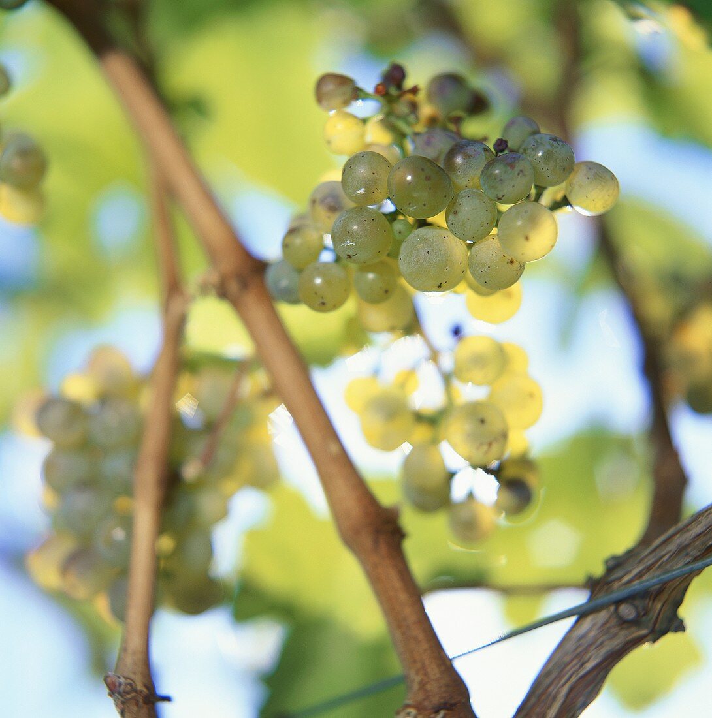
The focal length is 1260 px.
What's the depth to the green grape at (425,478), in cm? In camera coordinates, the green grape at (425,478) has a depth of 29.8 cm.
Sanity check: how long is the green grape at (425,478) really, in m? The real-world length of the green grape at (425,478) comes to approximately 0.016 m.
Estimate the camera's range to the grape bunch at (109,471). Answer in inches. The z-distance from the camera to the grape bunch at (109,471) is 13.1 in.
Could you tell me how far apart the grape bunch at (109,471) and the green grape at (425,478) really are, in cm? A string stretched from the grape bunch at (109,471) to the green grape at (425,478) would measure 8.9 cm.
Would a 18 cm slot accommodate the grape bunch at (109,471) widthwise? Yes
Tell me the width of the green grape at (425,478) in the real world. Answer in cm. The breadth of the green grape at (425,478) is about 1.1 cm.
